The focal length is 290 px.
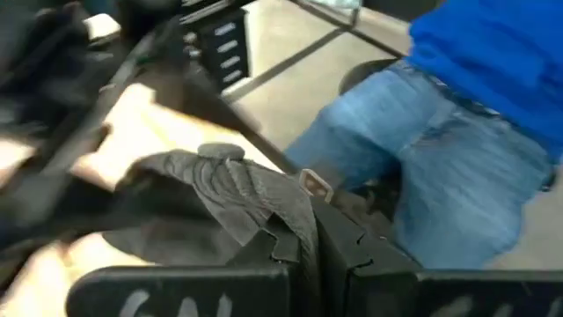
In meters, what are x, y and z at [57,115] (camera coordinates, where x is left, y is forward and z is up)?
(0.109, 0.136, 0.022)

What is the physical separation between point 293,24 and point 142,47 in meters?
2.201

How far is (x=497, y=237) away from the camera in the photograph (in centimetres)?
48.7

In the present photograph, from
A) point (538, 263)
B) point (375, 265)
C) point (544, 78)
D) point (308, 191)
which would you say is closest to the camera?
point (375, 265)

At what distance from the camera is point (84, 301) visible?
34mm

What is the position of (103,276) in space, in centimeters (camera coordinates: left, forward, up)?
(2.2, 3.4, -1.4)

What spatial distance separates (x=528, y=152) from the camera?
20.85 inches

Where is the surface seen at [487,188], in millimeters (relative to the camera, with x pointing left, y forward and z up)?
(-371, 512, -49)

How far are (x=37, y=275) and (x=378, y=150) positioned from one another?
587mm

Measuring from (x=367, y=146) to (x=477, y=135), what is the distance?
0.204 m

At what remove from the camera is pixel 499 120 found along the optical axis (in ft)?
1.762

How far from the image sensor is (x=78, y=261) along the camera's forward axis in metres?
0.325

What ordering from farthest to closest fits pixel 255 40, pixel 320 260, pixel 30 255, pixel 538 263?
pixel 255 40 → pixel 538 263 → pixel 30 255 → pixel 320 260

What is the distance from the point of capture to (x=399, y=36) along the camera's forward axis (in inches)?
81.22

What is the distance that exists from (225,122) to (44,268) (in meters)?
0.304

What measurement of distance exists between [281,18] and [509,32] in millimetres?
1948

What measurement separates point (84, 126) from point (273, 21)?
2.268 metres

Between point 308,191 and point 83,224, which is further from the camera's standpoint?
point 308,191

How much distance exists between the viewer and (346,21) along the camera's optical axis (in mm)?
2174

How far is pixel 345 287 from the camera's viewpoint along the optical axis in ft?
0.206

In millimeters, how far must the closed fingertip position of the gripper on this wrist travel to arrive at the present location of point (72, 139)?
121

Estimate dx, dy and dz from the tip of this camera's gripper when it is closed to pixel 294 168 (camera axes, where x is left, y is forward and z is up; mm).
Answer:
(-5, 288, 9)

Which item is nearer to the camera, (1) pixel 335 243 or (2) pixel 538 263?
(1) pixel 335 243

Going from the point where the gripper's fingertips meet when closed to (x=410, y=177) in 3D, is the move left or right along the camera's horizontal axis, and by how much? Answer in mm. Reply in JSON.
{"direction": "right", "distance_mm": 244}

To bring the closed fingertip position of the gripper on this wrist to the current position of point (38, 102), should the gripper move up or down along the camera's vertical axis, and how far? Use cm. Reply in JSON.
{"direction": "up", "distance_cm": 4.6}

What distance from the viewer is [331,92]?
1.709 metres

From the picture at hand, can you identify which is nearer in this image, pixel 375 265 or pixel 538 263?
pixel 375 265
